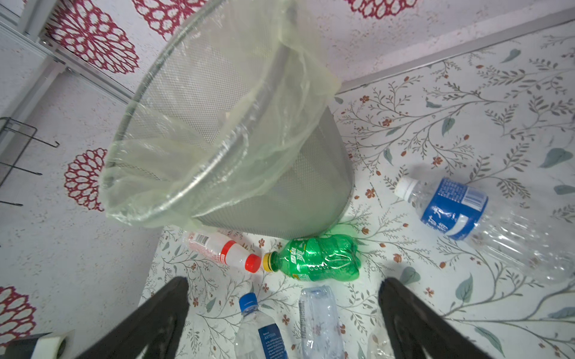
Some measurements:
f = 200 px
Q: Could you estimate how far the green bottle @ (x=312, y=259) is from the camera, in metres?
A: 0.302
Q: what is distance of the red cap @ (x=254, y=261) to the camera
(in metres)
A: 0.396
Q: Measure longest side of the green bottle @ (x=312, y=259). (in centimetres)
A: 16.1
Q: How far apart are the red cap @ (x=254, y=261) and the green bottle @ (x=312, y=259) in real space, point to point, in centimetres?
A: 14.4
